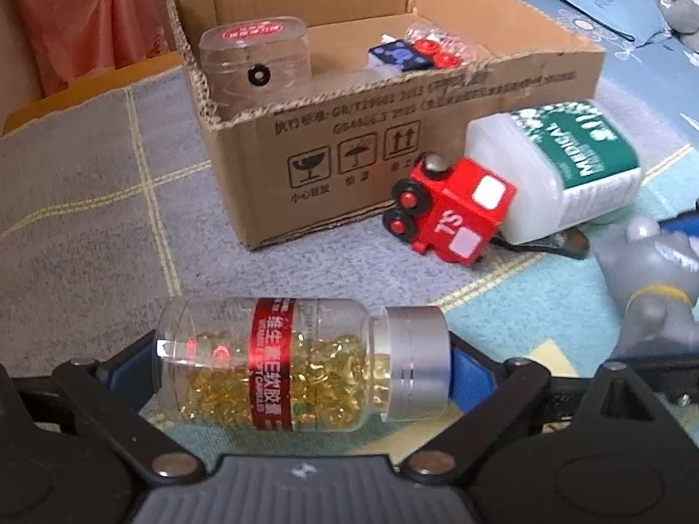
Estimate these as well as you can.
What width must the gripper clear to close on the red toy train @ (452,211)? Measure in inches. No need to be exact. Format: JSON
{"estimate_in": 2}
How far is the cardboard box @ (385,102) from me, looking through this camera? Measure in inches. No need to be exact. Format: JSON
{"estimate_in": 7}
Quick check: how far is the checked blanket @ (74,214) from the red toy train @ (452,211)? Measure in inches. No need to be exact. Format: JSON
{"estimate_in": 9}
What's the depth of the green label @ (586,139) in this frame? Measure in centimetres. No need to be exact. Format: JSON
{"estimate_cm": 18}
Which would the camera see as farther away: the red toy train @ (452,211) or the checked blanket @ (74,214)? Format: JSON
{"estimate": "checked blanket"}
